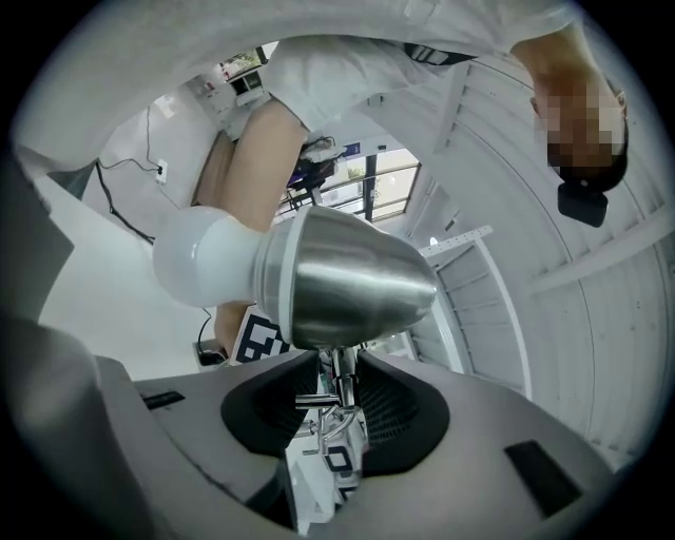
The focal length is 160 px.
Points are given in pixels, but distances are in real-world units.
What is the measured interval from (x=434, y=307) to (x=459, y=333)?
766 millimetres

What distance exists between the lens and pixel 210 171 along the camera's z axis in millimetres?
1248

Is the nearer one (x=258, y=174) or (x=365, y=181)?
(x=258, y=174)

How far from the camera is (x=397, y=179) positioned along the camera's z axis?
4698 millimetres

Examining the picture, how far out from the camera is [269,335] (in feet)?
0.48

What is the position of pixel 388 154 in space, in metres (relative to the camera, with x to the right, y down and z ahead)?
(1.406, -3.138, 3.616)

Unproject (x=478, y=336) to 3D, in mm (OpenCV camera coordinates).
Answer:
(981, 462, 833)

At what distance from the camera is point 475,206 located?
1.31 meters

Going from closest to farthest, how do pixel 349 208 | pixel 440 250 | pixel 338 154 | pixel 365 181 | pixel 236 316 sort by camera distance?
pixel 236 316 → pixel 440 250 → pixel 338 154 → pixel 365 181 → pixel 349 208

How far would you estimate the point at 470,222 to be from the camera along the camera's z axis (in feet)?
4.50

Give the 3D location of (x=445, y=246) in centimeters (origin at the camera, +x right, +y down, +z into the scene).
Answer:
(53.3, -11.8, 68.2)

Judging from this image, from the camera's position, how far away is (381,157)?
144.16 inches

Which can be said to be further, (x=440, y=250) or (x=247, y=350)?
(x=440, y=250)

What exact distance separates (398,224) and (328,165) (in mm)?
5051

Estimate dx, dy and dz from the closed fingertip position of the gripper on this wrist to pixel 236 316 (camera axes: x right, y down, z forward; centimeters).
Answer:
(-11.0, 0.2, 5.7)

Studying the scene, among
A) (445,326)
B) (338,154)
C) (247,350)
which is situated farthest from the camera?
(338,154)

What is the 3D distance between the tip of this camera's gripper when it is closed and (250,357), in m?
0.09

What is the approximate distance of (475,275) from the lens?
770 millimetres

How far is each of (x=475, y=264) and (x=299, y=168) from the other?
10.574 feet

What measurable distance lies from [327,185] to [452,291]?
423.4cm

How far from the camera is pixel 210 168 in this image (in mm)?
1250

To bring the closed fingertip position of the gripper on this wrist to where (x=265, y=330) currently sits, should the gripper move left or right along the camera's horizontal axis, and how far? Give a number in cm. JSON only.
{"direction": "left", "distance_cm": 6.6}

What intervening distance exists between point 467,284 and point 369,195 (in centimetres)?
498.9

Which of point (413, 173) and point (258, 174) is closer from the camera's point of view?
point (258, 174)

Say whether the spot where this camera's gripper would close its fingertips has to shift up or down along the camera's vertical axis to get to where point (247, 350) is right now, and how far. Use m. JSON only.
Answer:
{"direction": "down", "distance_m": 0.029}

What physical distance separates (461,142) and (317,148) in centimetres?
240.3

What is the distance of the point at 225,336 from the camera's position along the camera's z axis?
0.16 metres
